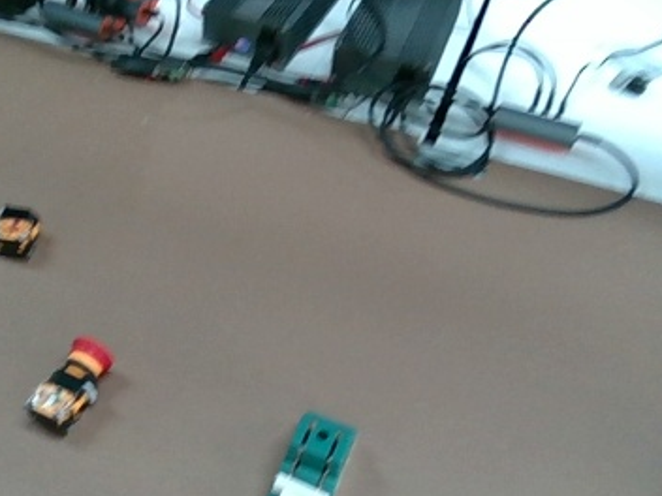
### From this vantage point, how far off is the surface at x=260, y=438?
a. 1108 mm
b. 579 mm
b.

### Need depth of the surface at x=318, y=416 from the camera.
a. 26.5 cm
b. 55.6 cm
b.

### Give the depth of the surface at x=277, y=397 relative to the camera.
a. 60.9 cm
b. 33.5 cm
a.

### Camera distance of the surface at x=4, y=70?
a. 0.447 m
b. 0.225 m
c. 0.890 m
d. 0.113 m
c.

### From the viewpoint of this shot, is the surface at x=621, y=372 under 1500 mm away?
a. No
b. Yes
b.

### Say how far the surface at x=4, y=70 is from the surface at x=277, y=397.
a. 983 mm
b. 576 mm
b.

